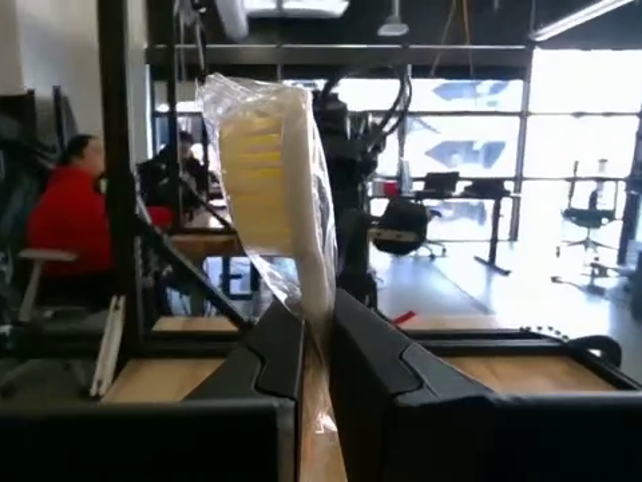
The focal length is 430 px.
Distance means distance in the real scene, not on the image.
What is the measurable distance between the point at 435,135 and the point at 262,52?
1.82 m

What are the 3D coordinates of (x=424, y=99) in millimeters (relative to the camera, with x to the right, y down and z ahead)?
(976, -1346, 4230)

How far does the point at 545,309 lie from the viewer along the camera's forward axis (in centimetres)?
324.1

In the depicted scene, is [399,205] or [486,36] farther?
[486,36]

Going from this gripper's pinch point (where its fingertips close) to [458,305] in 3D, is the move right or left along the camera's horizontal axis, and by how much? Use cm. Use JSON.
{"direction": "right", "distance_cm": 97.9}

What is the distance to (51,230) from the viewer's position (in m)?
1.73

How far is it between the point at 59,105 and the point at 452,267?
3.73 m

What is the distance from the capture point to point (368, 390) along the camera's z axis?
7.0cm

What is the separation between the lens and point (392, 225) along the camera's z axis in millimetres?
441

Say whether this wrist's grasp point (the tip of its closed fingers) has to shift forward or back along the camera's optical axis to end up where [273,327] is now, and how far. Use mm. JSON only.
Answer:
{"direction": "back", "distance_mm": 29}

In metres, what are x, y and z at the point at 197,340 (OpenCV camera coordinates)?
(-0.207, 0.166, 0.708)

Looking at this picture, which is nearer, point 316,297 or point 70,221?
point 316,297

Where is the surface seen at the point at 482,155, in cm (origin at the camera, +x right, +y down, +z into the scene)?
(155.6, -82.9, 438.2)

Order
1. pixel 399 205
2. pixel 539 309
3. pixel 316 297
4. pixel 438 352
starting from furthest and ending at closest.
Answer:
pixel 539 309, pixel 438 352, pixel 399 205, pixel 316 297

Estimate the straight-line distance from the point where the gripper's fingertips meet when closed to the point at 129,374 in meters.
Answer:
0.61

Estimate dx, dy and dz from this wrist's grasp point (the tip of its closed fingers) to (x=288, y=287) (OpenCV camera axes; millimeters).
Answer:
(-7, -7, -14)

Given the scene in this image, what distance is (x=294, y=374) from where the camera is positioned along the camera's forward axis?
0.06 meters

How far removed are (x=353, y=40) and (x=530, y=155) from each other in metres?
1.98

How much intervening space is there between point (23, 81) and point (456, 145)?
12.515 feet

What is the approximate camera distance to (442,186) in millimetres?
3849

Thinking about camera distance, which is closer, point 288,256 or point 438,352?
point 288,256

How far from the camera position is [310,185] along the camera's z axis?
3.62 inches

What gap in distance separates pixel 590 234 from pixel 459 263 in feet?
3.68

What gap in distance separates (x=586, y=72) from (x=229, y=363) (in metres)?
5.05

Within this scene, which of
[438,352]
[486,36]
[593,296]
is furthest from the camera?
[486,36]

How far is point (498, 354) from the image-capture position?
0.73m

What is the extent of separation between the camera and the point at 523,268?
4.14 meters
